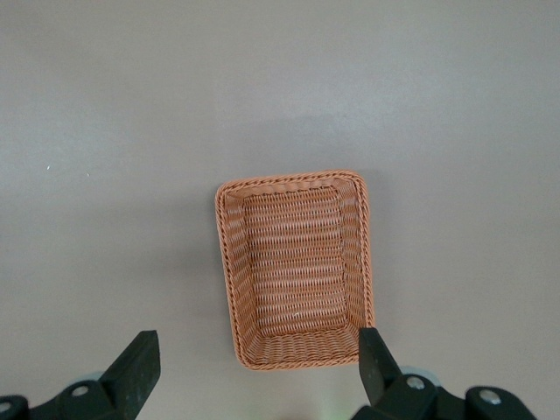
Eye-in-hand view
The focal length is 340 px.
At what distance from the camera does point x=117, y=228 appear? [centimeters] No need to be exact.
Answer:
About 62 cm
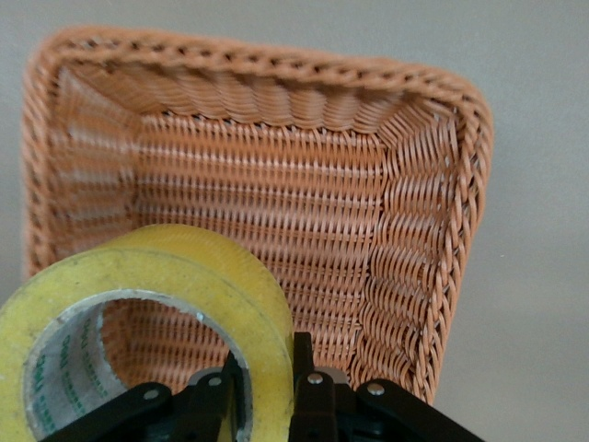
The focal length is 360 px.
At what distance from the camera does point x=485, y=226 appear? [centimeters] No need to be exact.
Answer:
About 25 cm
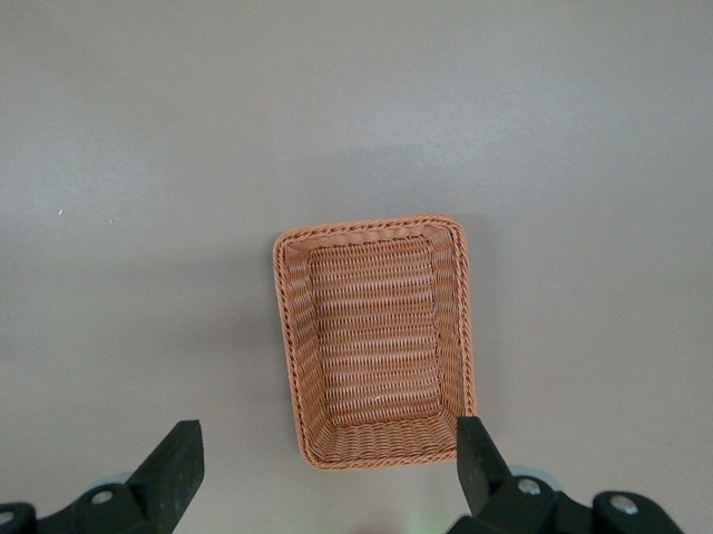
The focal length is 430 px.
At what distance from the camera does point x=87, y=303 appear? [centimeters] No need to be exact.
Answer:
About 63 cm
